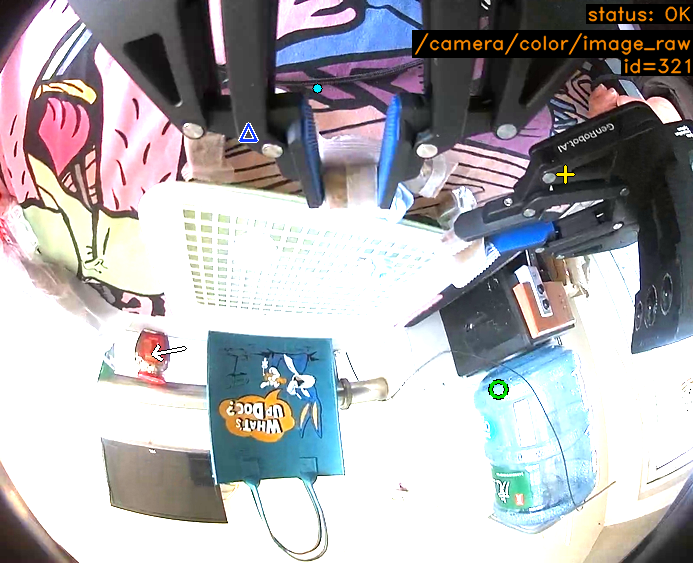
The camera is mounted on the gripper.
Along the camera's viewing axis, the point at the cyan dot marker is 5 inches out.
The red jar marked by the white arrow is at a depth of 15 inches.
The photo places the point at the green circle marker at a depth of 16 inches.
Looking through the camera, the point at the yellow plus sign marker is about 3 inches away.
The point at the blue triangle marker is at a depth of 3 inches.
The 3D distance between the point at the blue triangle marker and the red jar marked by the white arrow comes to 20 inches.
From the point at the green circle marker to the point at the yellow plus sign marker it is 18 inches.
